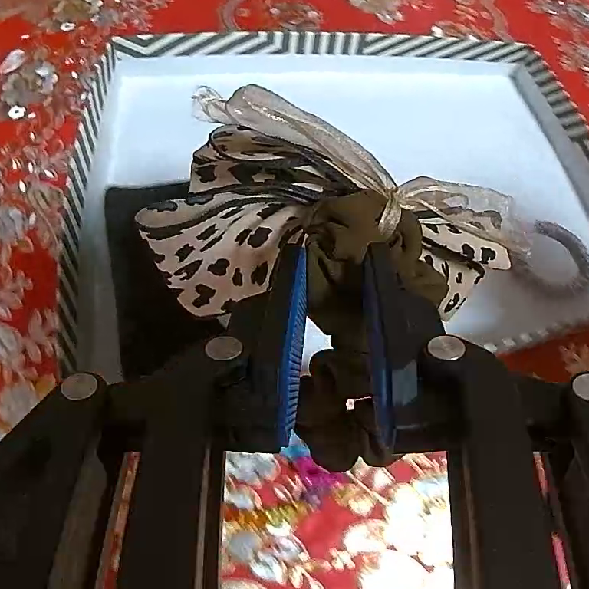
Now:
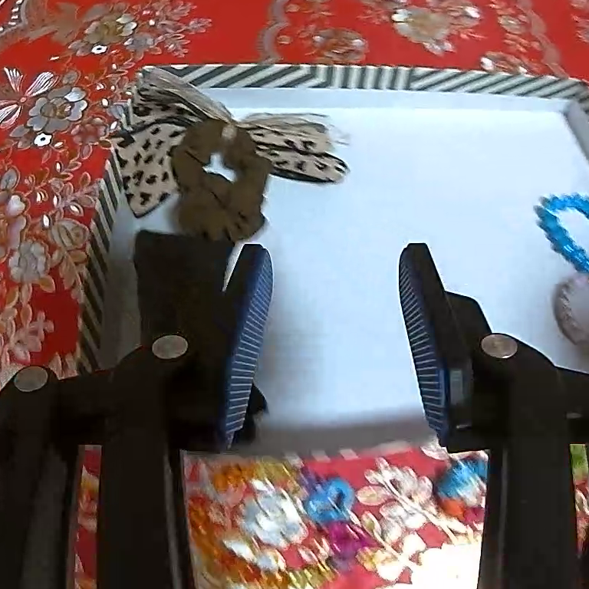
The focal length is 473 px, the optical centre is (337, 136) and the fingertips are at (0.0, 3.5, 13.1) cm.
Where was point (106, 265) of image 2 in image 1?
[81, 222]
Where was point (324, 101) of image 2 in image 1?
[281, 66]
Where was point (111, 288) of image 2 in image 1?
[86, 242]
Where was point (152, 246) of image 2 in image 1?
[121, 201]
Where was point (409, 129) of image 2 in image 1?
[363, 90]
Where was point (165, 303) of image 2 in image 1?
[137, 252]
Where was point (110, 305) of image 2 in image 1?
[85, 257]
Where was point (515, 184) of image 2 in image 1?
[465, 137]
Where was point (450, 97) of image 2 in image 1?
[400, 61]
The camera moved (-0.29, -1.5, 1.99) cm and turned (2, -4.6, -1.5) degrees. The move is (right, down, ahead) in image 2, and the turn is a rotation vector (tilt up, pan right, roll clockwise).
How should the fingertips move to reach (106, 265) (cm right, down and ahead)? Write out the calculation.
In image 1: (81, 222)
Lens distortion: too large to triangulate
Estimated depth ≈ 20.4 cm
Right of the camera ≈ -11.2 cm
Down from the camera ≈ 6.3 cm
Offset = (right, down, depth) - fingertips = (-11.2, 6.3, 20.4) - (0.0, 3.5, 13.1) = (-11.2, 2.8, 7.3) cm
Between the fingers? no
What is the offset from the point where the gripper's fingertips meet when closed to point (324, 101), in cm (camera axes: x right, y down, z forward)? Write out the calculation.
In image 1: (281, 66)
Lens distortion: small
Corrected for the turn = (281, 66) rotated by (-2, 4.6, 1.5) degrees = (321, 82)
Disparity in y = 82 - 101 = -19 px
Pixels from centre = 82 - 136 = -54 px
Depth = (focal length × move down - pixels from centre × move ahead) / disparity = (473 × (-1.5) - (-54) × 1.99) / (-19) = (-709.5 - (-107.46)) / (-19) = -602.04 / (-19) = 31.7 cm
Right of the camera = (x - centre x) × depth / focal length = (324 - 337) × 31.7 / 473 = -0.9 cm
Down from the camera = (y - centre y) × depth / focal length = (101 - 136) × 31.7 / 473 = -2.3 cm
Offset = (right, down, depth) - fingertips = (-0.9, -2.3, 31.7) - (0.0, 3.5, 13.1) = (-0.9, -5.8, 18.6) cm
Between the fingers? no
